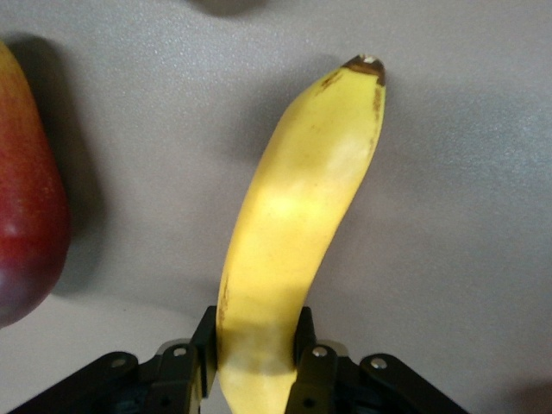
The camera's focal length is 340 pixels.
Report the depth value at the spot at pixel x=243, y=334.
=> 0.125 m
Report the depth value at the spot at pixel x=27, y=373.
=> 0.197 m
Report the depth value at the spot at pixel x=59, y=367.
=> 0.194 m
Report the depth value at the spot at pixel x=212, y=177.
=> 0.149 m
Report the depth value at the spot at pixel x=413, y=220.
=> 0.147 m
Report the depth value at the spot at pixel x=221, y=94.
=> 0.137 m
The spot at pixel x=191, y=59 is less than 0.2 m from camera, true?
=> Yes
How far is it from the spot at pixel x=59, y=367 over to the spot at pixel x=243, y=334?
=> 0.141 m
